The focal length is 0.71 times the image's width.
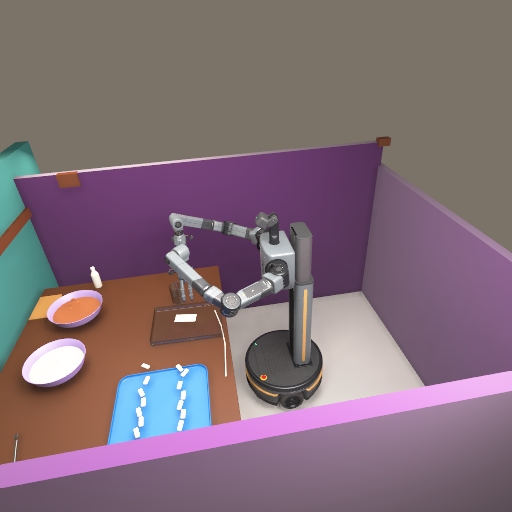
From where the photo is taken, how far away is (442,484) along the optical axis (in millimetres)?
1252

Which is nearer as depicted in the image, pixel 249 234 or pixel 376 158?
pixel 249 234

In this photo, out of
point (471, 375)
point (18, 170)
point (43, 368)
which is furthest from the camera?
point (18, 170)

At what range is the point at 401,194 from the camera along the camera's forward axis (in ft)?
9.21

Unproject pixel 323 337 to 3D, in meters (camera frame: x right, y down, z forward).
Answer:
(0.610, 0.737, 3.314)

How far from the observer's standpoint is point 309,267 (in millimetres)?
2277

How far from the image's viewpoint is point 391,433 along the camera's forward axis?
1.02 meters

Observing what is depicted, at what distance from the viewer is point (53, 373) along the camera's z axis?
2108 millimetres

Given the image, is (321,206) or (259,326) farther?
(259,326)

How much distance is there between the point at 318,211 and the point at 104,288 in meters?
1.89

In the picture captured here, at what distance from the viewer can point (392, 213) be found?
2.98 meters

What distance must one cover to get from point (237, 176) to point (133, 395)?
177.4 cm

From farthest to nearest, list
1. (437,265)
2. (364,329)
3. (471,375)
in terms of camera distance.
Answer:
(364,329)
(437,265)
(471,375)

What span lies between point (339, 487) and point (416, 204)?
6.713 ft

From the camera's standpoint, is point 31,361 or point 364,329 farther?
point 364,329

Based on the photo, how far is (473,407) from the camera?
1.02 m

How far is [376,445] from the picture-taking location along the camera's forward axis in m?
1.04

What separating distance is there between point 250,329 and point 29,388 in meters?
1.84

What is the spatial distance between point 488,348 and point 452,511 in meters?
1.01

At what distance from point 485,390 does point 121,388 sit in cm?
176.8

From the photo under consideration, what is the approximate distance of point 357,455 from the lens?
3.449 feet

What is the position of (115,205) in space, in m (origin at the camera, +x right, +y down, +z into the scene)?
(-1.117, -0.401, 2.914)

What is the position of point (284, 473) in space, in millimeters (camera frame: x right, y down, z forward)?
(81, 615, 1036)
